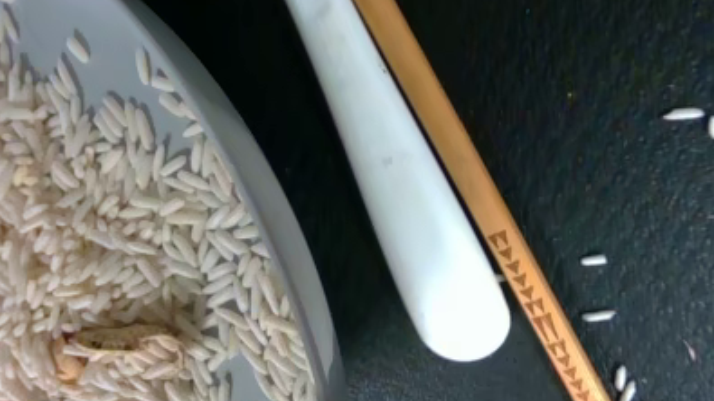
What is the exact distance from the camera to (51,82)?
0.122 metres

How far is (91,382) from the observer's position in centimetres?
12.4

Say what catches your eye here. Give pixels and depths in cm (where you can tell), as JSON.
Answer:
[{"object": "white fork", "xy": [382, 179], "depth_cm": 12.6}, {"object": "chopstick", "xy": [490, 233], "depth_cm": 12.8}, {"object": "pale plate", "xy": [293, 215]}]

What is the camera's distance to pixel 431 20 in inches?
4.87

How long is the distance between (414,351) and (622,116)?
0.232 feet

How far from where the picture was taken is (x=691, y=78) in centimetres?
11.7

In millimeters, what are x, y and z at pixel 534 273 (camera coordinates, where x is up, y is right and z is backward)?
(-16, 39, -129)

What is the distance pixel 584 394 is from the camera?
0.135 meters

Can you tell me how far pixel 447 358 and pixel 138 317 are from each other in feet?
0.238

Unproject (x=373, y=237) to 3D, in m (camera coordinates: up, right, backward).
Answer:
(-0.009, 0.004, -0.137)

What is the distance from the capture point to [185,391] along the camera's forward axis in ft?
0.389

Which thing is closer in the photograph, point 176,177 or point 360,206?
point 176,177

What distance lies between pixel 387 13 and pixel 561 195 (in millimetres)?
53

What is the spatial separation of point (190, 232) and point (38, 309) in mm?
43

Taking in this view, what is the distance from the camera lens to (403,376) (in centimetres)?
14.6

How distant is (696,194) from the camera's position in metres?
0.122
